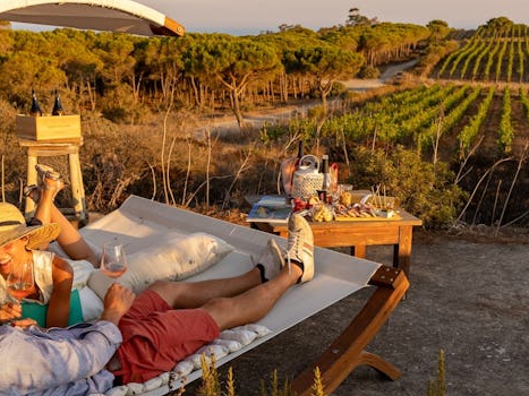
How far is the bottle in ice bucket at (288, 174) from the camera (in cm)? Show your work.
Opposite edges: (297, 140), (282, 195)
True span ≈ 35.1 cm
Span in the image = √((297 - 282)² + (195 - 140)²) = 57 px
Focal length ≈ 770 px
Distance from the camera = focal length · true span / span in the image = 770 · 35.1 / 57 = 474.2 cm
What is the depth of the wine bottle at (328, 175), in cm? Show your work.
Opposite edges: (328, 154), (325, 201)
True span ≈ 28.2 cm
Span in the image = √((328 - 325)² + (201 - 154)²) = 47 px
Distance from the camera = focal length · true span / span in the image = 770 · 28.2 / 47 = 462.0 cm
